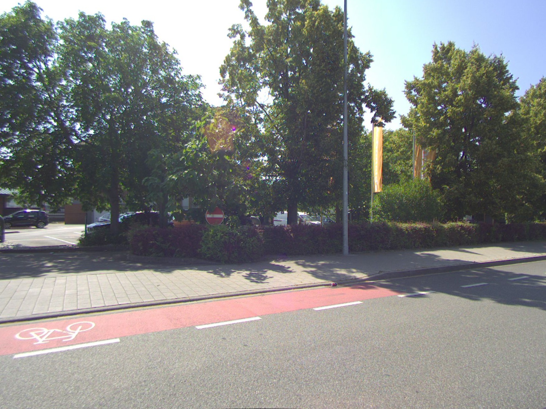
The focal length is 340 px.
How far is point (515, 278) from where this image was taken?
8.25 metres

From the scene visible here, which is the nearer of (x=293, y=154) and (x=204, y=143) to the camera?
(x=204, y=143)

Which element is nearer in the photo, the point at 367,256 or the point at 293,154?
the point at 367,256

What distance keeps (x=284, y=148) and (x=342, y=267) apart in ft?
16.9

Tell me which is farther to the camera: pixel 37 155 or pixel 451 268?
pixel 37 155

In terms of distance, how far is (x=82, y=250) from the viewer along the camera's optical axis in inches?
528

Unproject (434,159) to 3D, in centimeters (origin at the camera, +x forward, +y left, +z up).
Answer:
(1875, -884, 239)

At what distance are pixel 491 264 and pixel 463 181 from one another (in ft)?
30.9

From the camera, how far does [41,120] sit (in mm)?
15265

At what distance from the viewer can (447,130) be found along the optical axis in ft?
59.7

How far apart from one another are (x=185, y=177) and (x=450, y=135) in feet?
49.3

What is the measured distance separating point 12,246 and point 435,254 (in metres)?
16.6

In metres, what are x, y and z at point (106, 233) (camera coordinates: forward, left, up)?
(15.85, 7.98, -1.35)

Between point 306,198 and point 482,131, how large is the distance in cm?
1075

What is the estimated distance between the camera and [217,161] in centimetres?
1116

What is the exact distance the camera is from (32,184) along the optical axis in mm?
13588

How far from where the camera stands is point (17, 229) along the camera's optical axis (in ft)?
83.1

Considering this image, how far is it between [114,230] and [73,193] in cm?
262

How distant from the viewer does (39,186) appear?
14670 millimetres

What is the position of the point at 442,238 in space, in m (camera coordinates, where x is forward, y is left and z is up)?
(15.04, -7.48, -1.46)

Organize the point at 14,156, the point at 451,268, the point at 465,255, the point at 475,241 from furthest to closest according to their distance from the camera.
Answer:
the point at 475,241 → the point at 14,156 → the point at 465,255 → the point at 451,268

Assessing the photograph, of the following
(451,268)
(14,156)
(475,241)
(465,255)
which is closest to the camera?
(451,268)

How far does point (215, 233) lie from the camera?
31.0 ft
